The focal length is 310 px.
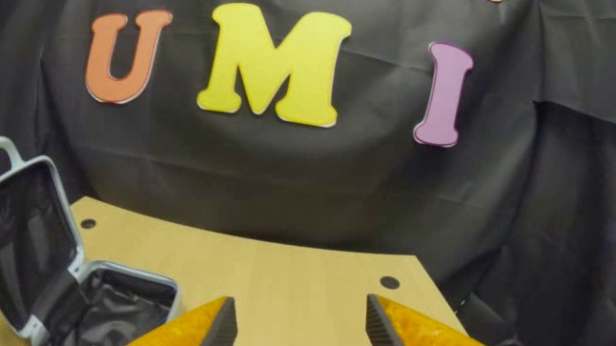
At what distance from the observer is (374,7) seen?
0.663 metres

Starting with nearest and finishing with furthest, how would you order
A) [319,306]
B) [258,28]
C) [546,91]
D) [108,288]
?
[108,288] < [319,306] < [258,28] < [546,91]

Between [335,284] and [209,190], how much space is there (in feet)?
1.372

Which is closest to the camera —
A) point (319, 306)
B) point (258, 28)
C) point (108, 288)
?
point (108, 288)

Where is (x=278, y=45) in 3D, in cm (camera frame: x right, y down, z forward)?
(-7.0, -35.4, 67.3)

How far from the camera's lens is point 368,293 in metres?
0.629

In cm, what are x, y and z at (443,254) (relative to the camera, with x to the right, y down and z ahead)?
(43.0, 29.6, 85.3)

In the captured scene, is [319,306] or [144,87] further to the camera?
[144,87]

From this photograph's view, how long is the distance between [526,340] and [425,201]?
2.329 feet

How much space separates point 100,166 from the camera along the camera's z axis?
2.473 ft

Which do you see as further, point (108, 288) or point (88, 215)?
point (88, 215)

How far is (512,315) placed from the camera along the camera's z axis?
0.751m

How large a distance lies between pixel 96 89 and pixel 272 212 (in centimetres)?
67.6

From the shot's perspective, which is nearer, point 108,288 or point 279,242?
point 108,288

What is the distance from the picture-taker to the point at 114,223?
69.9cm

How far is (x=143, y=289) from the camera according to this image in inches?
17.52

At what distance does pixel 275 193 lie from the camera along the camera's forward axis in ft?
2.518

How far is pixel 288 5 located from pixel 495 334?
1.368 m

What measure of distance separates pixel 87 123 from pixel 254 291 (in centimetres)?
73.7

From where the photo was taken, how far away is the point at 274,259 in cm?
70.7

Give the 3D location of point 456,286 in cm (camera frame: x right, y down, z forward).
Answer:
(52.4, 45.6, 90.2)

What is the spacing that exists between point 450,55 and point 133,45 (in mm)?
891

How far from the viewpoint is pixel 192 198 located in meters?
0.773
